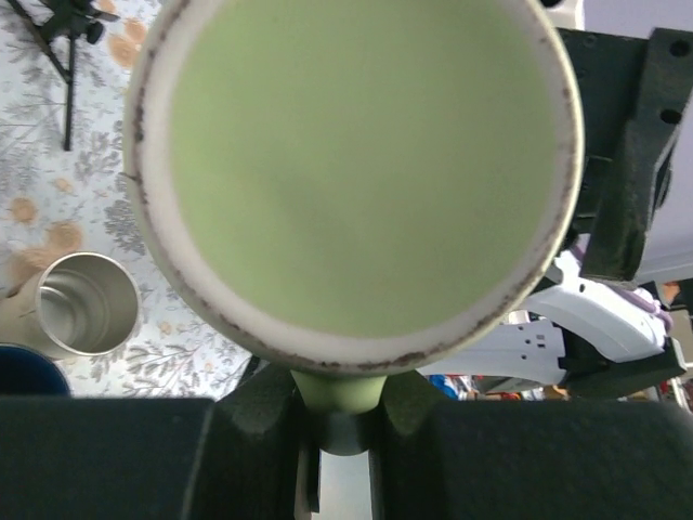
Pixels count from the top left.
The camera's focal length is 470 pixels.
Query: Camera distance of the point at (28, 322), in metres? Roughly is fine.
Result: 0.32m
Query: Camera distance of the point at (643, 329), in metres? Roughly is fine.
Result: 0.42m
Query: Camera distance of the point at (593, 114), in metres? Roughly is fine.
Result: 0.19m
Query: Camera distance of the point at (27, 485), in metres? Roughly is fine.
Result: 0.03m
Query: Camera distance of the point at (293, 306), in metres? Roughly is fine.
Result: 0.06m
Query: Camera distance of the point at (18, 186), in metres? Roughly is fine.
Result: 0.40m
